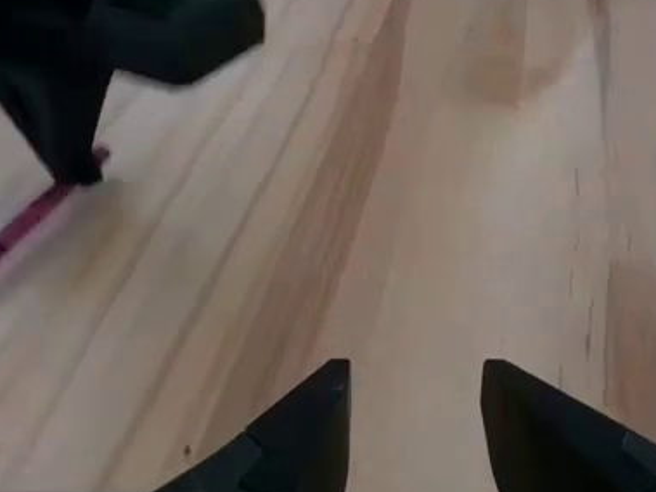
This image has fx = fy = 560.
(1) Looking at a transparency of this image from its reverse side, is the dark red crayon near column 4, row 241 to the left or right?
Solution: right
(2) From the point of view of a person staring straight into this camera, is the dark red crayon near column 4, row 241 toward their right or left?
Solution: right
